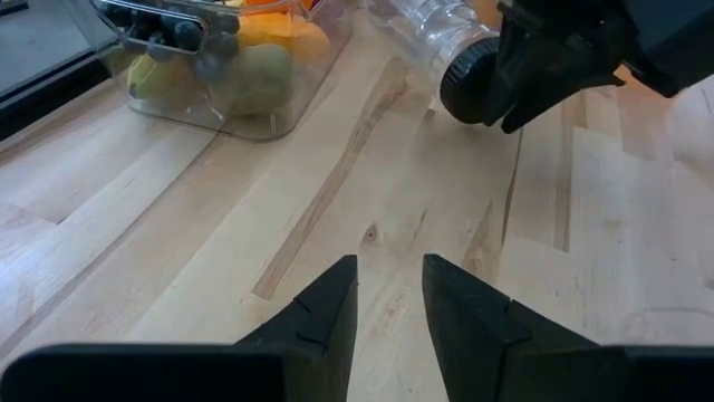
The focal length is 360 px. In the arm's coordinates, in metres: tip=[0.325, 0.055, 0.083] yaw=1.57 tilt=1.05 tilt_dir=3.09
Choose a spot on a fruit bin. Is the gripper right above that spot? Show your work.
Fruit bin: pixel (219, 65)
Going straight down, the gripper lands at: (364, 366)
Offset right in the picture ≈ -0.102 m
Offset up in the picture ≈ 0.175 m
Picture right, in the arm's axes = (cos(yaw), sin(yaw)) = (cos(1.57), sin(1.57)) = (0.001, 1.000)
Picture up, in the arm's axes = (-sin(yaw), cos(yaw)) = (-1.000, 0.001)
Move = offset right × picture right + offset up × picture up = -0.102 × (0.001, 1.000) + 0.175 × (-1.000, 0.001) = (-0.175, -0.102) m
Goal = tip + move = (0.325, 0.055) + (-0.175, -0.102) = (0.150, -0.047) m
Distance to move = √((-0.175)² + (-0.102)²) = 0.203 m
Lined up (within 0.02 m)? 0.203 ≥ 0.02, so no
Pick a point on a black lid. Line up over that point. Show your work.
Black lid: pixel (470, 72)
Going straight down, the gripper lands at: (364, 366)
Offset right in the picture ≈ 0.074 m
Offset up in the picture ≈ 0.185 m
Picture right, in the arm's axes = (cos(yaw), sin(yaw)) = (cos(1.57), sin(1.57)) = (0.001, 1.000)
Picture up, in the arm's axes = (-sin(yaw), cos(yaw)) = (-1.000, 0.001)
Move = offset right × picture right + offset up × picture up = 0.074 × (0.001, 1.000) + 0.185 × (-1.000, 0.001) = (-0.185, 0.074) m
Goal = tip + move = (0.325, 0.055) + (-0.185, 0.074) = (0.140, 0.129) m
Distance to move = √((-0.185)² + 0.074²) = 0.199 m
Lined up before moving (within 0.02 m)? 0.199 ≥ 0.02, so no
